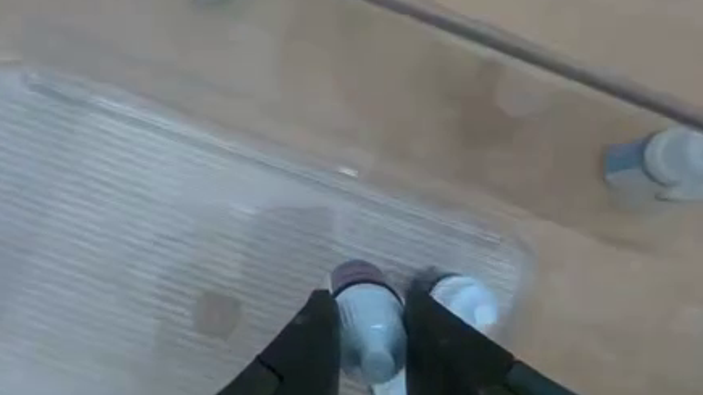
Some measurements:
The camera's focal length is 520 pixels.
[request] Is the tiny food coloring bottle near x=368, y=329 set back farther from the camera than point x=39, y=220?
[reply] No
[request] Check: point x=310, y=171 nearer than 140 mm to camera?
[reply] No
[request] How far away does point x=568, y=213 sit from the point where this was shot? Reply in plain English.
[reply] 196 mm, roughly.
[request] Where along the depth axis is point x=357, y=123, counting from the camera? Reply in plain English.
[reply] Depth: 191 mm.
